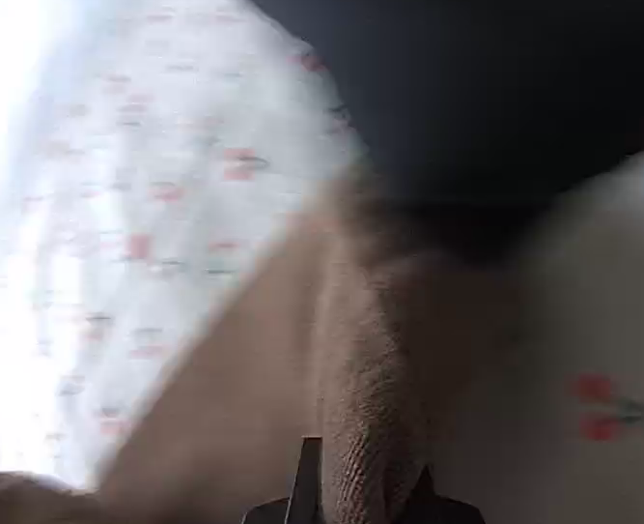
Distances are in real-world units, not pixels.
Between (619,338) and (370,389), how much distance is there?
0.222 feet

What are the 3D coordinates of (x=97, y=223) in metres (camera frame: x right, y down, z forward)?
(-0.110, -0.019, 0.277)

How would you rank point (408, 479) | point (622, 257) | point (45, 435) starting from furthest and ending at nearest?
point (45, 435), point (622, 257), point (408, 479)

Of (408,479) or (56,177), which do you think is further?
(56,177)

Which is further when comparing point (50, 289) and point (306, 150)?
point (50, 289)

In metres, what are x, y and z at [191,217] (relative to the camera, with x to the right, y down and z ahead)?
(-0.051, -0.018, 0.229)

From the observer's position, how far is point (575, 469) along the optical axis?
127 mm

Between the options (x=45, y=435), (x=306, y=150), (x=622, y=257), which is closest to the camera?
(x=622, y=257)

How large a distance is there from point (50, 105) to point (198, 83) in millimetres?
183

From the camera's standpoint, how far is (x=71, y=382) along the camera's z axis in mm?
259

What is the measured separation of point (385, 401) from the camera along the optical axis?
0.104m

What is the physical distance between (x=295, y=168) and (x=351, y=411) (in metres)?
0.115

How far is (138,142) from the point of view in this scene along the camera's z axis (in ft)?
0.889

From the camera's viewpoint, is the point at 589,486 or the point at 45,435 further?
the point at 45,435

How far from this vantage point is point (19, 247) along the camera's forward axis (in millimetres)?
347

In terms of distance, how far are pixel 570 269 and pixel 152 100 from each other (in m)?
0.213

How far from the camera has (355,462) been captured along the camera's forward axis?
9.6cm

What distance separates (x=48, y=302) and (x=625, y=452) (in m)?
0.281

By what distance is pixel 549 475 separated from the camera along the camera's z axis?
0.428 feet

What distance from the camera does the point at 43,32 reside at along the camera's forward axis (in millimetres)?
457

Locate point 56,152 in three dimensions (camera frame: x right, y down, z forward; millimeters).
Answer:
(-166, -69, 341)

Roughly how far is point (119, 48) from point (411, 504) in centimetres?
31.6

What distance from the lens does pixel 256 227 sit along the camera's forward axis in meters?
0.204
